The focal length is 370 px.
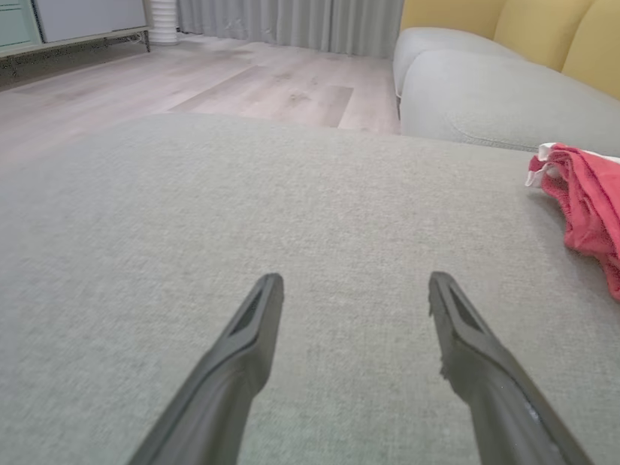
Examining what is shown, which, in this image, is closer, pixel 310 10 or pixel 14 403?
pixel 14 403

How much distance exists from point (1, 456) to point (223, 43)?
3.611m

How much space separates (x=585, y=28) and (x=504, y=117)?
107.4cm

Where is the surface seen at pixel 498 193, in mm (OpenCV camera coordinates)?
(157, -33, 293)

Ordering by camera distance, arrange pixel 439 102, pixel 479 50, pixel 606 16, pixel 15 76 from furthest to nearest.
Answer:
pixel 15 76 > pixel 479 50 > pixel 606 16 > pixel 439 102

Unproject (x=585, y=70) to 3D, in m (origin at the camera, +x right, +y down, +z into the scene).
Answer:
(0.975, -0.582, 1.207)

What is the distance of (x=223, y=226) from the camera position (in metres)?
0.246

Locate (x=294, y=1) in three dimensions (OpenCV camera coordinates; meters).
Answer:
(-0.131, -2.041, 3.359)

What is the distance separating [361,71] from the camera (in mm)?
2781

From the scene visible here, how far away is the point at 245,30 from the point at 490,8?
2.182 m

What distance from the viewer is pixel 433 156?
364 millimetres

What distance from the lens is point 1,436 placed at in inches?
5.70

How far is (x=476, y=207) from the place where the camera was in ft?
0.887

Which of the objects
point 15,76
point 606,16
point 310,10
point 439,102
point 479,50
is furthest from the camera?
point 310,10

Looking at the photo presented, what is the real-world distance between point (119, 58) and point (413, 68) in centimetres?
198.0

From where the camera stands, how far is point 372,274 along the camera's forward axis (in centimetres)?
21.0

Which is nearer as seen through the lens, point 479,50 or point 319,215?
point 319,215

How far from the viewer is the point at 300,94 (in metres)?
2.060

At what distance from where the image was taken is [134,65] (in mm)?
2340

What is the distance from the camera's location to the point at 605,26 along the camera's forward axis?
1125mm

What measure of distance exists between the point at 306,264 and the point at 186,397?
152 millimetres

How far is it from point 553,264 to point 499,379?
0.628 feet
